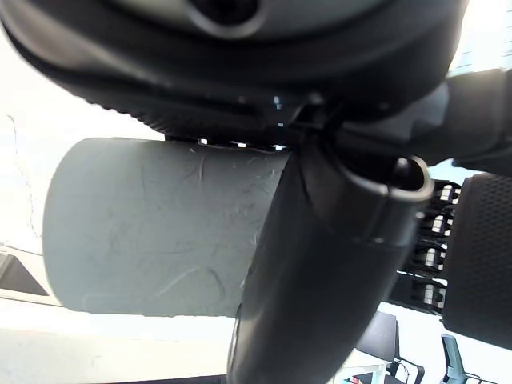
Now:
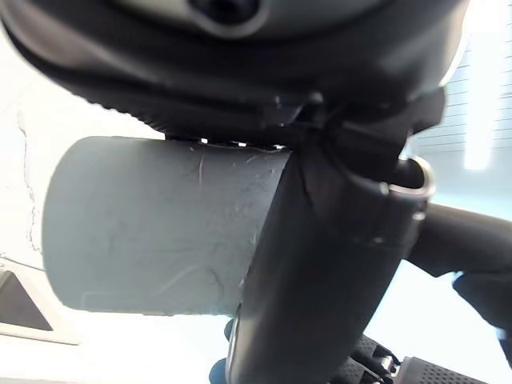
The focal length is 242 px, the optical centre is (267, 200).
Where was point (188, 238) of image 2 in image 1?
moved
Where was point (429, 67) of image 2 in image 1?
on the gripper
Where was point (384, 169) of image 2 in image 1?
on the gripper
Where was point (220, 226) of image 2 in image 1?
moved
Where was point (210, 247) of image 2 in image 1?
moved
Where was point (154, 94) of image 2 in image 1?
on the gripper
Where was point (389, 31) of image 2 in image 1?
on the gripper
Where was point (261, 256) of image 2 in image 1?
on the gripper
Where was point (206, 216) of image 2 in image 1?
moved
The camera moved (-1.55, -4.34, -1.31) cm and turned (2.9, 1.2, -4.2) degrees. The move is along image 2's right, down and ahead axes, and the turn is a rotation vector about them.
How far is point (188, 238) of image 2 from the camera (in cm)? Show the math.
Same point in image 1: it moved, so can't triangulate
Estimated depth ≈ 7.3 cm
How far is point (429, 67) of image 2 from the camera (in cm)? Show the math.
Same point in image 1: it moves with the camera, so can't triangulate
Estimated depth ≈ 4.4 cm
